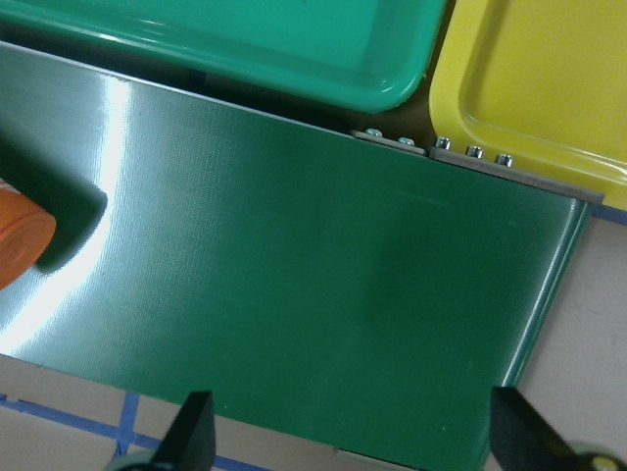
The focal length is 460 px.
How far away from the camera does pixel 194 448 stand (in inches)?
4.80

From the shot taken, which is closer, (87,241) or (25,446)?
(87,241)

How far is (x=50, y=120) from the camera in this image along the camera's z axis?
204 mm

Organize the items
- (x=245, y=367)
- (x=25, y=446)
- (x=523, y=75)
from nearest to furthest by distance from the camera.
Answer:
(x=245, y=367), (x=523, y=75), (x=25, y=446)

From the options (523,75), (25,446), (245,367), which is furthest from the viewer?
(25,446)

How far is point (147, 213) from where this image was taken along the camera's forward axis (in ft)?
0.69

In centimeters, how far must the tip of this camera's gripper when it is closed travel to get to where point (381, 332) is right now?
6.1

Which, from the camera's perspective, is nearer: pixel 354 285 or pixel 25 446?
pixel 354 285

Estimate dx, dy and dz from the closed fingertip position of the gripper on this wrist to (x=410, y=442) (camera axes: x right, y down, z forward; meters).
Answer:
(0.036, 0.045, 0.067)

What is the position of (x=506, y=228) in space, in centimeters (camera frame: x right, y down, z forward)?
(8.5, -0.3, 20.2)

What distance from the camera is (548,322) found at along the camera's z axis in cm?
28.5

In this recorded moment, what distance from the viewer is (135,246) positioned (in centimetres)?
21.5

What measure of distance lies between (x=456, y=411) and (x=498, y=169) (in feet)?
0.39

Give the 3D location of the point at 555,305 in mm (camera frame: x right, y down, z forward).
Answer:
(149, 44, 283)

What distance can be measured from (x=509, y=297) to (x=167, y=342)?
16.5 cm

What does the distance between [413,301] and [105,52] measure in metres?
0.22

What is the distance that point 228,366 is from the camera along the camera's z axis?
22.6cm

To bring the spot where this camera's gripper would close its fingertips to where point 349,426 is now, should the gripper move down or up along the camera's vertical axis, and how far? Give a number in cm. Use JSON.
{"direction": "down", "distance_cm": 3.8}

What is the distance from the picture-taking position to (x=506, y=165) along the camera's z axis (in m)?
0.20

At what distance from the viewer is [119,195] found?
0.690 feet

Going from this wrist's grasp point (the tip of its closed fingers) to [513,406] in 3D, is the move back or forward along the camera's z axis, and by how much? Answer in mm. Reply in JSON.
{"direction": "back", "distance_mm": 31}

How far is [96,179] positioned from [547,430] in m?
0.20

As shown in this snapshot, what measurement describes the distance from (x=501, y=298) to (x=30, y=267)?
22.5cm

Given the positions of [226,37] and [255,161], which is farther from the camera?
[226,37]

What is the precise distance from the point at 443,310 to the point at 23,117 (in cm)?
21.1

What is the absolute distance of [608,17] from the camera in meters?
0.24

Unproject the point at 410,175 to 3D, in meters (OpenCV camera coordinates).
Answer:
(0.042, -0.026, 0.199)
